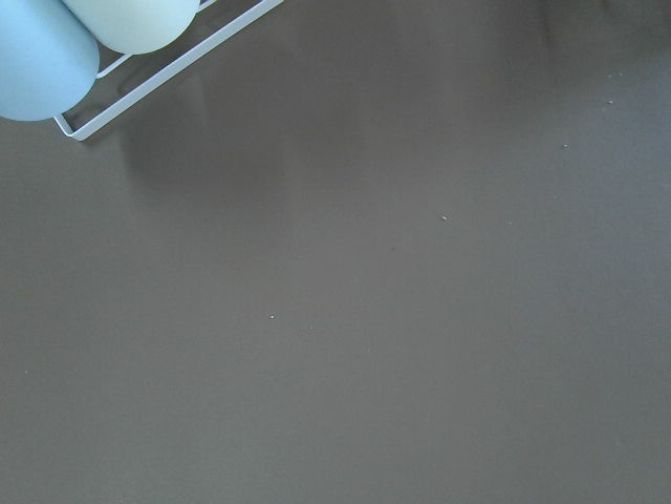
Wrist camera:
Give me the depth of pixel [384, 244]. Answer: 14.3 inches
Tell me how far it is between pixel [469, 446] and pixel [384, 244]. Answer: 6.4 inches
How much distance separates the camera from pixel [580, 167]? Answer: 14.1 inches
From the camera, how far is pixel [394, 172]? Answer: 14.3 inches
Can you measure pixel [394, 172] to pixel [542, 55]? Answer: 5.5 inches
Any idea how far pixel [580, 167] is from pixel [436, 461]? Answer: 9.5 inches
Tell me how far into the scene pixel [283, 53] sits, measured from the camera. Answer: 14.5 inches
